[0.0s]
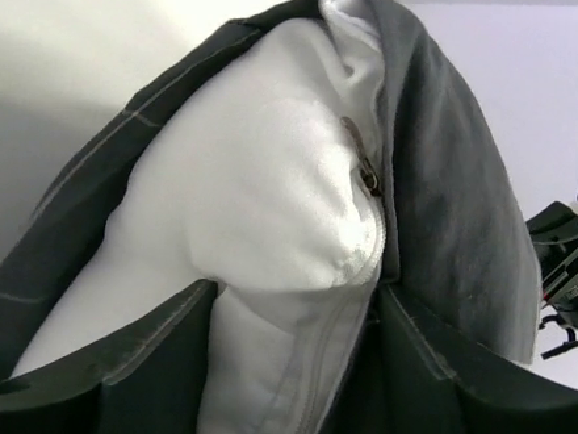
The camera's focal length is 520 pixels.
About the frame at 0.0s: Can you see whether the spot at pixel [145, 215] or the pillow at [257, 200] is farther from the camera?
Probably the spot at pixel [145, 215].
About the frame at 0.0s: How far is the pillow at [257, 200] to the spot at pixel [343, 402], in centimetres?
Looks like 5.7 centimeters.
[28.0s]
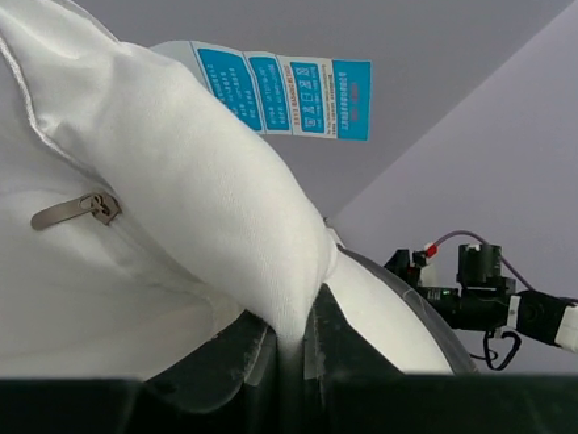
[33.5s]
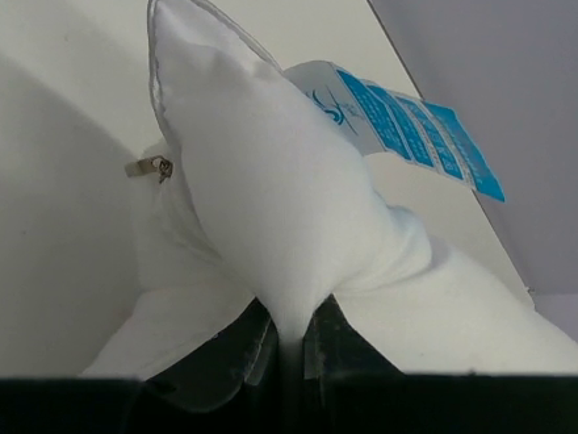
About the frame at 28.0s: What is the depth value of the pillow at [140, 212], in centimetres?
Close to 15.2 centimeters.
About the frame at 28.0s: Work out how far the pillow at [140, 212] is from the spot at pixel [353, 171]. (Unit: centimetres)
They're about 87.8 centimeters apart.
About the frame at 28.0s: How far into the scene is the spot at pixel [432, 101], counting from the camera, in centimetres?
That's 93.5 centimeters.
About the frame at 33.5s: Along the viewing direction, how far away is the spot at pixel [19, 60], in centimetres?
About 21.8 centimeters.
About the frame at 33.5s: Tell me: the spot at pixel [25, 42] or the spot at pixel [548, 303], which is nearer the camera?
The spot at pixel [25, 42], by the look of it.
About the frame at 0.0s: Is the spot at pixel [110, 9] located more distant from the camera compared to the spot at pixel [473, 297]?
Yes.
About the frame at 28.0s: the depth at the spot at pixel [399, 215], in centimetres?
Maybe 105.2 centimeters.
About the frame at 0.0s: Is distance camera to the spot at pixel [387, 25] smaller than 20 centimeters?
Yes.
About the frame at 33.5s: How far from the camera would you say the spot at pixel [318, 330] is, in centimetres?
Estimated at 10.1 centimeters.
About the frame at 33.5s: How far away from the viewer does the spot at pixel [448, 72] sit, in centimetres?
I'd say 59.2 centimeters.
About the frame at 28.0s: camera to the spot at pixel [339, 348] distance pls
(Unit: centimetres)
It's about 9.2 centimeters away.
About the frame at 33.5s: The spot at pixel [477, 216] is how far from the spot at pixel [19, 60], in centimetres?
It comes to 65.0 centimeters.
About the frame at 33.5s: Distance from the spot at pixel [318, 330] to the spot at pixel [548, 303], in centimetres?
Roughly 110.0 centimeters.
